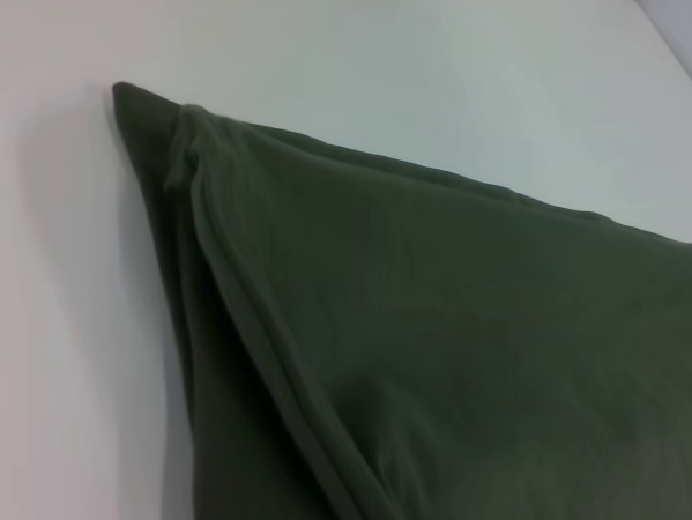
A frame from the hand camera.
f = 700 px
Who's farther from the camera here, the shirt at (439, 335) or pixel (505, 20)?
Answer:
Pixel (505, 20)
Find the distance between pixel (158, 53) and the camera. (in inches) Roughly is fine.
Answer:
About 12 inches
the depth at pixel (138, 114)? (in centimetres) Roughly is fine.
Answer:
About 28 centimetres
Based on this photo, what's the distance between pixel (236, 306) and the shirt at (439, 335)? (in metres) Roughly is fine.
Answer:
About 0.11 metres
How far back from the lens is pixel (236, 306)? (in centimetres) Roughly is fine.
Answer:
About 24 centimetres
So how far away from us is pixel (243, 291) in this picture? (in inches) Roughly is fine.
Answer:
About 9 inches
